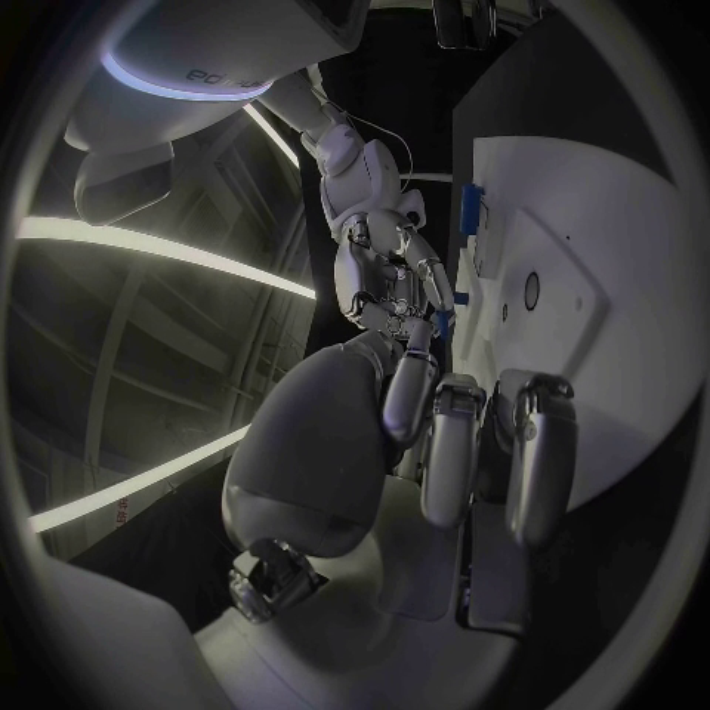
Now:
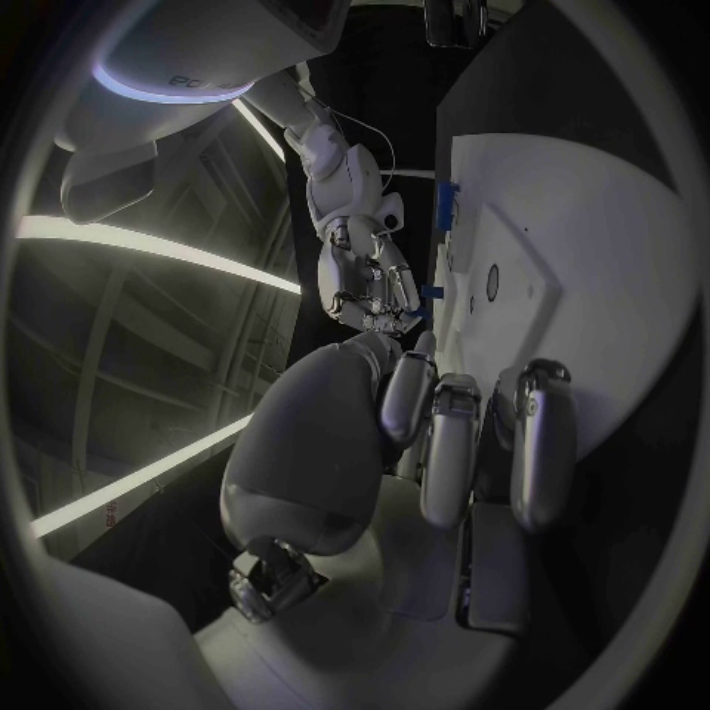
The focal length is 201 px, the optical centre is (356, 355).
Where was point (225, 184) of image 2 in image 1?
[240, 190]
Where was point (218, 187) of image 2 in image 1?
[233, 193]
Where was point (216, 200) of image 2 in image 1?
[231, 206]
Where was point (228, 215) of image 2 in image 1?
[243, 220]
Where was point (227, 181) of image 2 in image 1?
[241, 187]
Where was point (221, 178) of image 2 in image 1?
[235, 184]
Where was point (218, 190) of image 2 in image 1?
[233, 195]
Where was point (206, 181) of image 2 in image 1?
[221, 187]
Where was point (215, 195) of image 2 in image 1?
[230, 201]
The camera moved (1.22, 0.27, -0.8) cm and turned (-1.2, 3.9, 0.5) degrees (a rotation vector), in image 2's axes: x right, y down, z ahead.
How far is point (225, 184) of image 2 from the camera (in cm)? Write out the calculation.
Same point in image 1: (240, 190)
Lens distortion: too large to triangulate
Depth by eye ≈ 188.4 cm
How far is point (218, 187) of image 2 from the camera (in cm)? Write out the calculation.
Same point in image 1: (233, 193)
Lens distortion: too large to triangulate
Depth by eye ≈ 179.7 cm
